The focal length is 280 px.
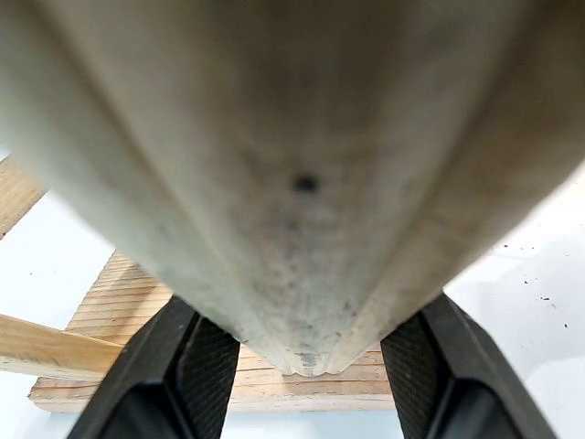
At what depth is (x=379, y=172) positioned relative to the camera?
1.41 inches

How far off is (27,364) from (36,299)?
0.168m

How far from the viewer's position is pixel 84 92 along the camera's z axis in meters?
0.031

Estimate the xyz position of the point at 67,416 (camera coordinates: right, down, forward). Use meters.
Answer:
(-0.140, 0.108, 0.164)

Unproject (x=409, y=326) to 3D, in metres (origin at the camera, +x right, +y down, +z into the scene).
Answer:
(0.026, 0.021, 0.067)

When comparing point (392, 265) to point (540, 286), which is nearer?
point (392, 265)

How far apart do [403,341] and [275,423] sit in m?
0.111

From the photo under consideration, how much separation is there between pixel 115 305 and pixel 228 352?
0.163 metres

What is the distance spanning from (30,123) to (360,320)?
66 millimetres

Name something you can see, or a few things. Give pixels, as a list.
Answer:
- held leg (303, 182)

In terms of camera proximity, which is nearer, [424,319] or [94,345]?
[424,319]

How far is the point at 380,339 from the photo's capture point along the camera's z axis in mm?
79

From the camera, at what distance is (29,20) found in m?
0.027

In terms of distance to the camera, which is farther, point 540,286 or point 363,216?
point 540,286

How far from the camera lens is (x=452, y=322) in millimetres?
62

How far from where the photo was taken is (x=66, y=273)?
261 millimetres

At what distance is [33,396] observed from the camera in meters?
0.165

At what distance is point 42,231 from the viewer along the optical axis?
30.5cm
